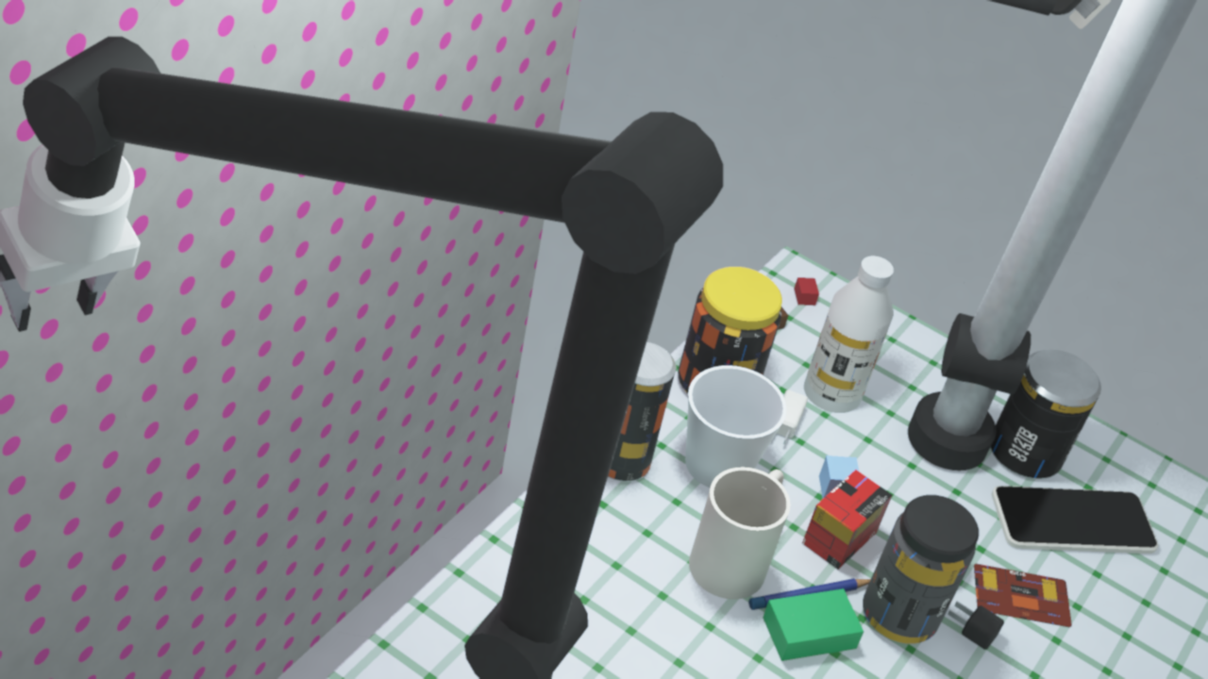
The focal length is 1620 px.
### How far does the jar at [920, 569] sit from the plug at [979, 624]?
Roughly 0.11 m.

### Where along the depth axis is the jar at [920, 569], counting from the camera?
Roughly 1.32 m.

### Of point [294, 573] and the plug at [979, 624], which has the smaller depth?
The plug at [979, 624] sits closer.

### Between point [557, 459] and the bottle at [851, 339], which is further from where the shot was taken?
Farther: the bottle at [851, 339]

